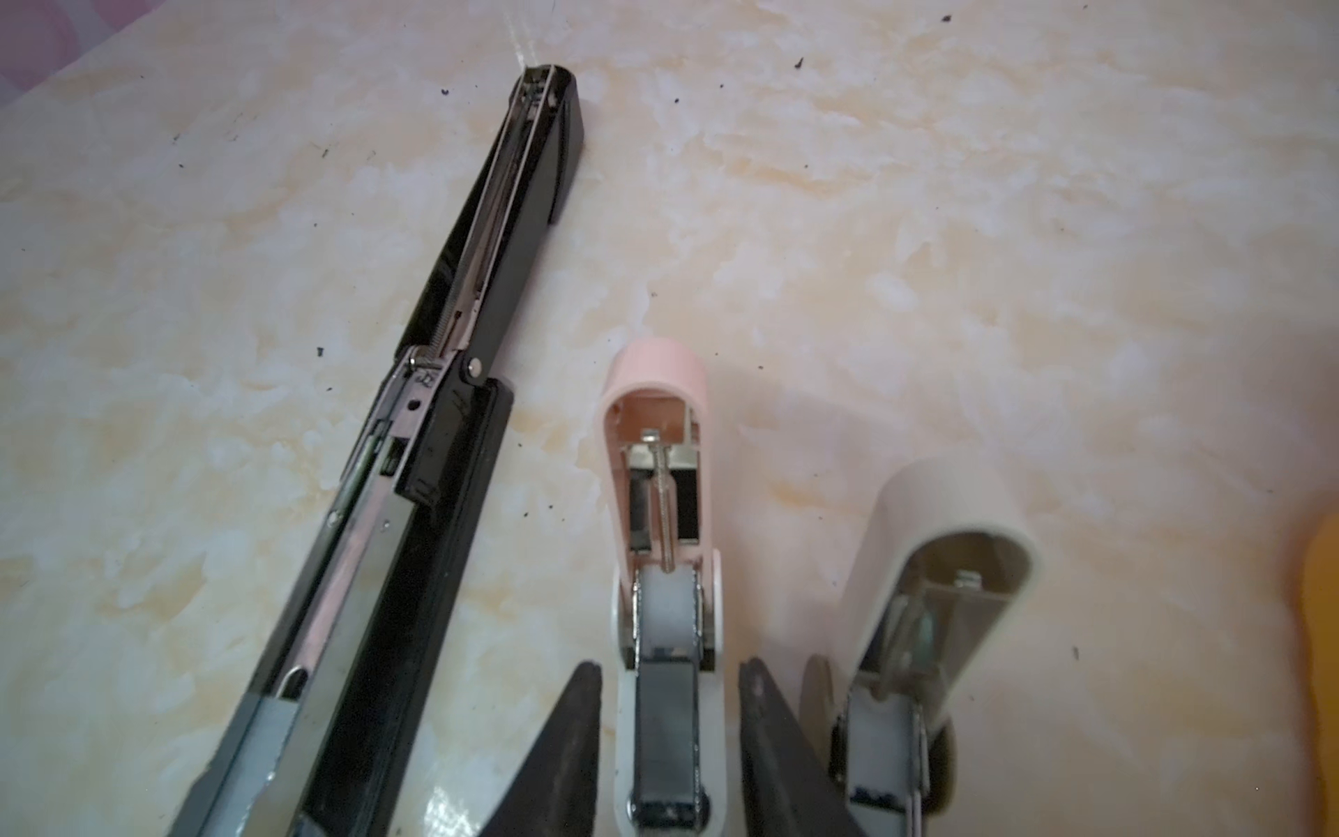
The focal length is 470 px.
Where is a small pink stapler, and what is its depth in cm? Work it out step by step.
Pixel: (676, 632)
Edges: (614, 589), (720, 584)
Span in pixels = sqrt((720 - 614)^2 + (589 - 584)^2) = 106 px
True span: about 2.7 cm
Distance from the camera = focal length * true span / span in pixels = 470 * 2.7 / 106 = 12.0 cm
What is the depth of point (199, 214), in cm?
22.6
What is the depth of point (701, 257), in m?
0.19
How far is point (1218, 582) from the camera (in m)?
0.13
